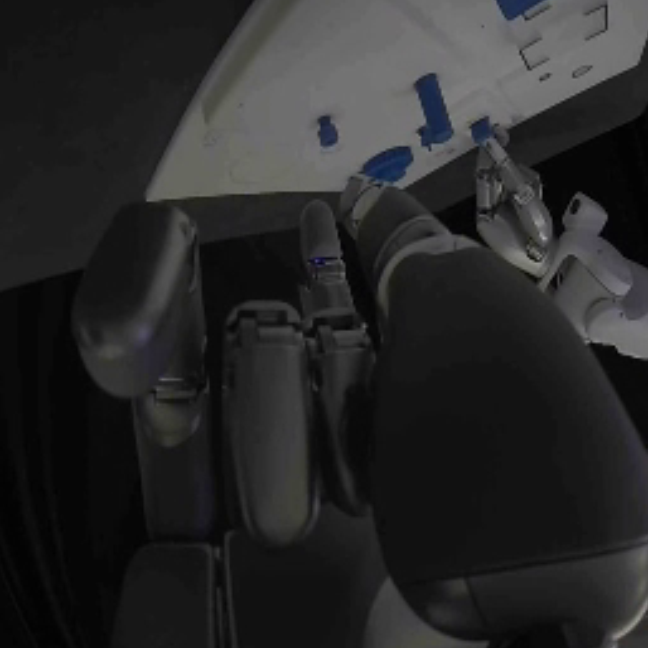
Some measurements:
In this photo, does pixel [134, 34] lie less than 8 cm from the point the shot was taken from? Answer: no
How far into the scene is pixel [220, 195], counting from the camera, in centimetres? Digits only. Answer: 32.6
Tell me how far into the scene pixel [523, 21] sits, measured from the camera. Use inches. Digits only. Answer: 5.8
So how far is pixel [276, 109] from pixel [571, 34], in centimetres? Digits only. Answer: 20.3
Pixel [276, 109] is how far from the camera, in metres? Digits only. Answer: 0.188
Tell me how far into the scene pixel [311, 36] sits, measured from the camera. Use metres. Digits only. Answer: 0.138
